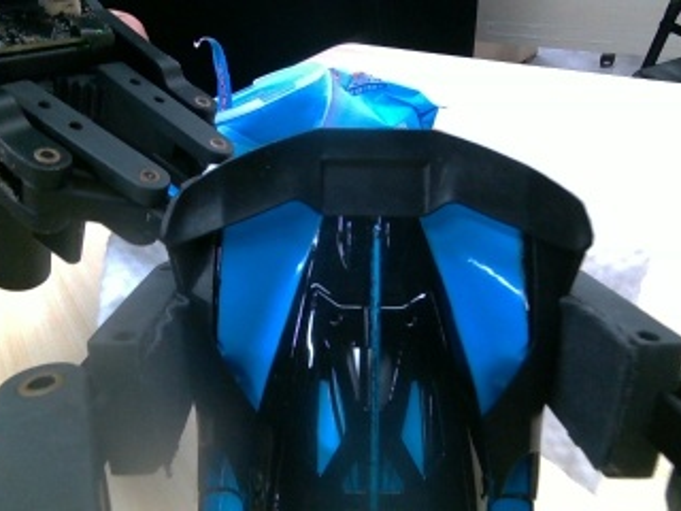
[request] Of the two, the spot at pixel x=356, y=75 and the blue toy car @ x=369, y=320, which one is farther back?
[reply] The spot at pixel x=356, y=75.
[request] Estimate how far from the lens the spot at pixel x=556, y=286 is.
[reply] Approx. 7.7 centimetres.
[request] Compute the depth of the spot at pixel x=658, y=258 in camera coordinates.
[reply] Approx. 24.6 centimetres.
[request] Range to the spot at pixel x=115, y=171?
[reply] Approx. 10.6 centimetres.
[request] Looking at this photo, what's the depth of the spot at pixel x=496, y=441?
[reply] Approx. 8.0 centimetres.
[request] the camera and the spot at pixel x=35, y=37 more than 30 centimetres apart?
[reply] No.
